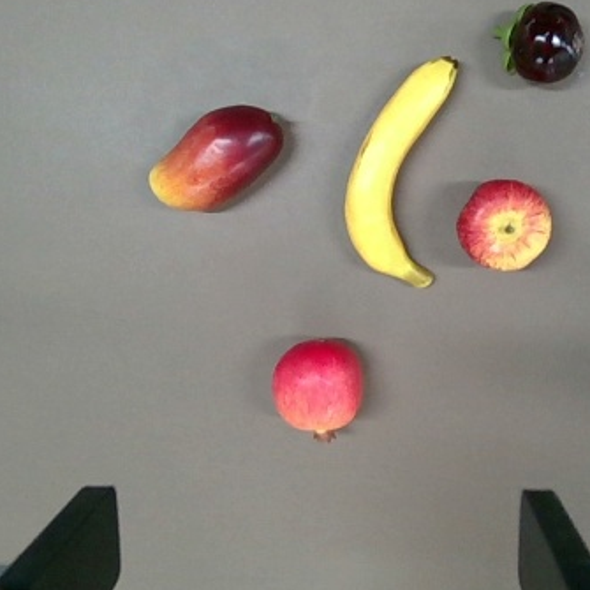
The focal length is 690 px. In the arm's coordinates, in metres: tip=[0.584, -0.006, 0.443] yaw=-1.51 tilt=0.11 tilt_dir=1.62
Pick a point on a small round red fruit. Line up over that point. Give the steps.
Small round red fruit: pixel (317, 374)
Spot straight below the gripper: (404, 292)
Error right in the image ≈ -0.069 m
Error up in the image ≈ -0.060 m
Image right, in the arm's axes = (cos(yaw), sin(yaw)) = (cos(-1.51), sin(-1.51)) = (0.061, -0.998)
Image up, in the arm's axes = (-sin(yaw), cos(yaw)) = (0.998, 0.061)
Move = error right × image right + error up × image up = -0.069 × (0.061, -0.998) + (-0.060) × (0.998, 0.061) = (-0.064, 0.065) m
New position = tip + move = (0.584, -0.006) + (-0.064, 0.065) = (0.520, 0.059) m
Length of the move = √((-0.064)² + 0.065²) = 0.091 m
Lined up before the move (within 0.02 m)? 0.091 ≥ 0.02, so no
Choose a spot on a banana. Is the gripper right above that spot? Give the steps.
Banana: pixel (413, 108)
Spot straight below the gripper: (404, 292)
Error right in the image ≈ 0.010 m
Error up in the image ≈ 0.155 m
Image right, in the arm's axes = (cos(yaw), sin(yaw)) = (cos(-1.51), sin(-1.51)) = (0.061, -0.998)
Image up, in the arm's axes = (-sin(yaw), cos(yaw)) = (0.998, 0.061)
Move = error right × image right + error up × image up = 0.010 × (0.061, -0.998) + 0.155 × (0.998, 0.061) = (0.155, -0.001) m
New position = tip + move = (0.584, -0.006) + (0.155, -0.001) = (0.739, -0.007) m
Length of the move = √(0.155² + (-0.001)²) = 0.155 m
Lined up (within 0.02 m)? 0.155 ≥ 0.02, so no
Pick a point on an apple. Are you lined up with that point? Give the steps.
Apple: pixel (506, 215)
Spot straight below the gripper: (404, 292)
Error right in the image ≈ 0.082 m
Error up in the image ≈ 0.067 m
Image right, in the arm's axes = (cos(yaw), sin(yaw)) = (cos(-1.51), sin(-1.51)) = (0.061, -0.998)
Image up, in the arm's axes = (-sin(yaw), cos(yaw)) = (0.998, 0.061)
Move = error right × image right + error up × image up = 0.082 × (0.061, -0.998) + 0.067 × (0.998, 0.061) = (0.072, -0.078) m
New position = tip + move = (0.584, -0.006) + (0.072, -0.078) = (0.656, -0.084) m
Length of the move = √(0.072² + (-0.078)²) = 0.106 m
Lined up (within 0.02 m)? 0.106 ≥ 0.02, so no
